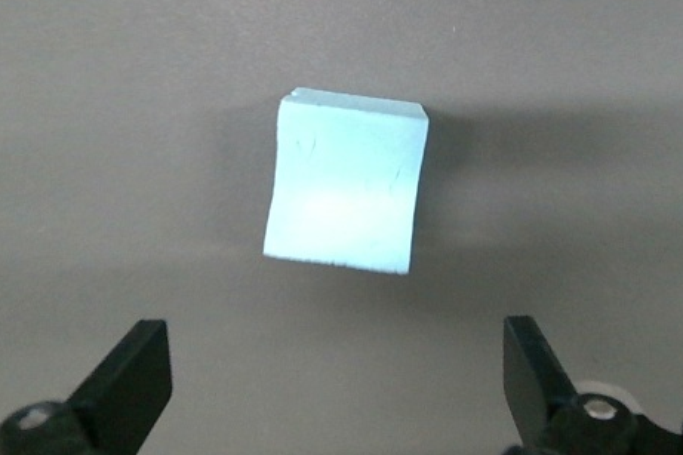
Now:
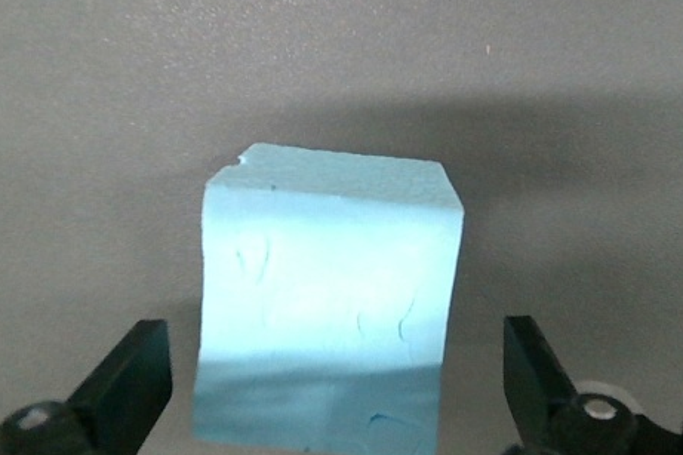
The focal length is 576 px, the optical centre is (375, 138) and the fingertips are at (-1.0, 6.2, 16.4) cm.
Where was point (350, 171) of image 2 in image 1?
[362, 104]
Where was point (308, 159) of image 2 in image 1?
[335, 96]
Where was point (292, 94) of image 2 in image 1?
[324, 56]
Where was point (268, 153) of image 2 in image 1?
[309, 92]
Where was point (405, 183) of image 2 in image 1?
[396, 109]
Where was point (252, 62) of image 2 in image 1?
[297, 34]
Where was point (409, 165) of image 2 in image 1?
[400, 103]
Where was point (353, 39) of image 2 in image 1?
[365, 20]
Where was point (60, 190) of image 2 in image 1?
[163, 115]
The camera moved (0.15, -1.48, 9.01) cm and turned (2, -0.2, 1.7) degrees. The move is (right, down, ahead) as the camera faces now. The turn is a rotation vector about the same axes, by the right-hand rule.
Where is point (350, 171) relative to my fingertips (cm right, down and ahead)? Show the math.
Match in image 1: (362, 104)
Lens distortion: small
Without the rotation = (362, 104) rotated by (-2, 0.2, -1.7) degrees = (363, 125)
Parallax in y = 125 - 171 = -46 px
Pixels from centre = 125 - 138 = -13 px
Depth = (focal length * move down - pixels from centre * move ahead) / parallax = (576 * (-1.48) - (-13) * 9.01) / (-46) = (-852.48 - (-117.13)) / (-46) = -735.35 / (-46) = 16.0 cm
Right of the camera = (x - centre x) * depth / focal length = (350 - 375) * 16.0 / 576 = -0.7 cm
Down from the camera = (y - centre y) * depth / focal length = (171 - 138) * 16.0 / 576 = 0.9 cm
Offset = (right, down, depth) - fingertips = (-0.7, 0.9, 16.0) - (-1.0, 6.2, 16.4) = (0.3, -5.3, -0.4) cm
Would the fingertips close on that exact spot? no
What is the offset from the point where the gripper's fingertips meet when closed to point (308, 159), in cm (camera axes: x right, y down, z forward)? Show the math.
Match in image 1: (335, 96)
Lens distortion: small
Without the rotation = (335, 96) rotated by (-2, 0.2, -1.7) degrees = (336, 117)
Parallax in y = 117 - 159 = -42 px
Pixels from centre = 117 - 138 = -21 px
Depth = (focal length * move down - pixels from centre * move ahead) / parallax = (576 * (-1.48) - (-21) * 9.01) / (-42) = (-852.48 - (-189.21)) / (-42) = -663.27 / (-42) = 15.8 cm
Right of the camera = (x - centre x) * depth / focal length = (308 - 375) * 15.8 / 576 = -1.8 cm
Down from the camera = (y - centre y) * depth / focal length = (159 - 138) * 15.8 / 576 = 0.6 cm
Offset = (right, down, depth) - fingertips = (-1.8, 0.6, 15.8) - (-1.0, 6.2, 16.4) = (-0.8, -5.6, -0.6) cm
Would the fingertips close on that exact spot? no
